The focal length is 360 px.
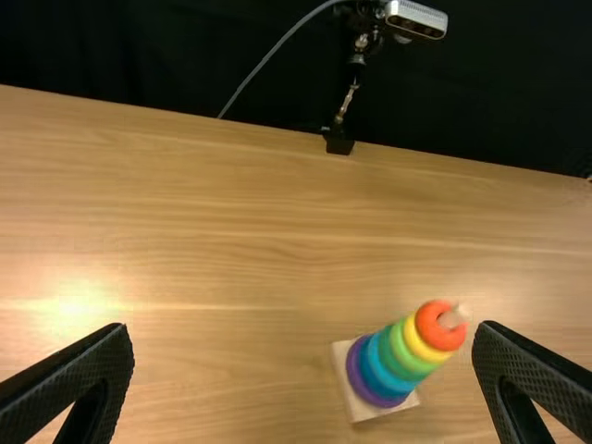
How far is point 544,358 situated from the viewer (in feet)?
0.216

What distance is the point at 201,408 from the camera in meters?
0.352

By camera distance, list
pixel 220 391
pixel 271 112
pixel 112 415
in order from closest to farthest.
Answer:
pixel 112 415 < pixel 220 391 < pixel 271 112

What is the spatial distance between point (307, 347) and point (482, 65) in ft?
2.253

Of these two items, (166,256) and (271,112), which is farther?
(271,112)

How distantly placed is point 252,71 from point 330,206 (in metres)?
0.340

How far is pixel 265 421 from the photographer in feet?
1.184

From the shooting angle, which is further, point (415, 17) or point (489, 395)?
point (415, 17)

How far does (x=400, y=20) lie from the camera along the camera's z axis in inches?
17.62

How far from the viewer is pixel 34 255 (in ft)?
1.299

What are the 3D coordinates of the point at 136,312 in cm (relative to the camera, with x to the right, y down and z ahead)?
(-17.7, 10.0, 39.1)

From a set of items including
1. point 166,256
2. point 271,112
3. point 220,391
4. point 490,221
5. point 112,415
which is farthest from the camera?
point 271,112

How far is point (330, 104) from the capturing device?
0.789 m

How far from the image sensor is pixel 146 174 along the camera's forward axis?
512 millimetres

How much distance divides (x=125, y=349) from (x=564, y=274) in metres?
0.774

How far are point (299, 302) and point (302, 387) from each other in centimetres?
10.1

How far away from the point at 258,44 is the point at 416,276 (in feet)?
1.664

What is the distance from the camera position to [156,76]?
27.96 inches

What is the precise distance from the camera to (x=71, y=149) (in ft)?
1.643

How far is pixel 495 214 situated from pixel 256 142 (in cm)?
47.7

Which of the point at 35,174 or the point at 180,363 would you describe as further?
the point at 35,174

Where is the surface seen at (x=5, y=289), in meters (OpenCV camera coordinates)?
(-0.301, 0.071, 0.366)

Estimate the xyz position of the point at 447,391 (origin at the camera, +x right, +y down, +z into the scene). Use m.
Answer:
(0.181, 0.210, 0.438)
